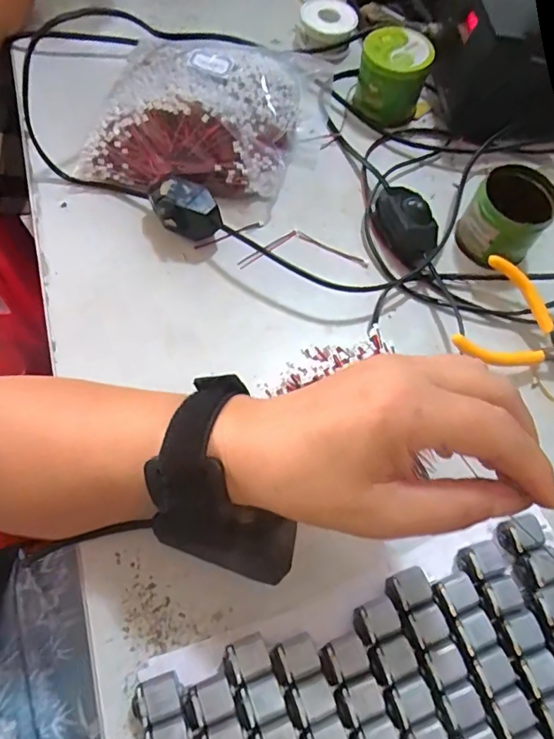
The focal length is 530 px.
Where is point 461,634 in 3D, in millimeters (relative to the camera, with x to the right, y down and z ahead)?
(98, 141, 279)

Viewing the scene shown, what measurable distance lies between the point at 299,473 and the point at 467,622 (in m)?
0.157

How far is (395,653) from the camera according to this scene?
0.906ft

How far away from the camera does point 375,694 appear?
0.877 ft

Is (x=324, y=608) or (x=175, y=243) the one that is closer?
(x=324, y=608)

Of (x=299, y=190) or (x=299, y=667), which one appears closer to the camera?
(x=299, y=667)

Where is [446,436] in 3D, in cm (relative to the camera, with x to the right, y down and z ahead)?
(6.0, 2.4, 18.6)

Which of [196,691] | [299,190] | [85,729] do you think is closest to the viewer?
[196,691]

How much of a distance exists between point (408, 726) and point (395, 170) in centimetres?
37.9

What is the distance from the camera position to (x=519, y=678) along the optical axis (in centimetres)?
27.6

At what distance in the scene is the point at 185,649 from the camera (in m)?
0.280

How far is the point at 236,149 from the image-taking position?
0.392 m

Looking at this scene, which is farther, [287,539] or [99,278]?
[99,278]

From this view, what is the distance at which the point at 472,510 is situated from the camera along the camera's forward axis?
0.654 feet

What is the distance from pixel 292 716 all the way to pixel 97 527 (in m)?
0.139

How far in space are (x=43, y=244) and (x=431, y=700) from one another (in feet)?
1.236

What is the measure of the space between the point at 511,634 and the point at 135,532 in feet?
0.701

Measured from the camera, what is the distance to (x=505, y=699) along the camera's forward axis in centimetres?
27.0

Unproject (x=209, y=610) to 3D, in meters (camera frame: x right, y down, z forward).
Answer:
(-0.037, 0.133, 0.291)

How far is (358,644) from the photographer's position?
278 mm

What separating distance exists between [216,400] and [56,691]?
10.61 inches

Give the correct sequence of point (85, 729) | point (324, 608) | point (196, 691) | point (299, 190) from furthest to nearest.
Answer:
1. point (299, 190)
2. point (85, 729)
3. point (324, 608)
4. point (196, 691)

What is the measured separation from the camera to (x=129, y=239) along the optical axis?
0.398m
